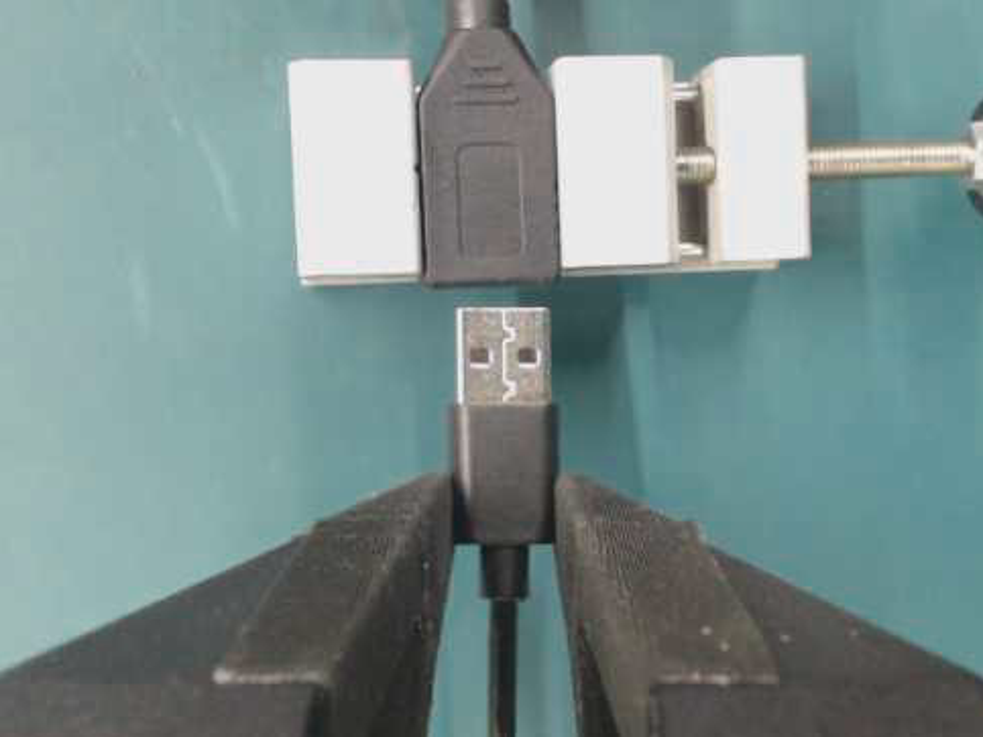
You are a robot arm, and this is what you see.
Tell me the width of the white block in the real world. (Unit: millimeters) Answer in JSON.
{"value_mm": 15}
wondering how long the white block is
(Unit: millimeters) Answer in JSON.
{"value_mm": 27}
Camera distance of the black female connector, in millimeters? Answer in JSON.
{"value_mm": 165}
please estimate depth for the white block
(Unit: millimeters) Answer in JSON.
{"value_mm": 162}
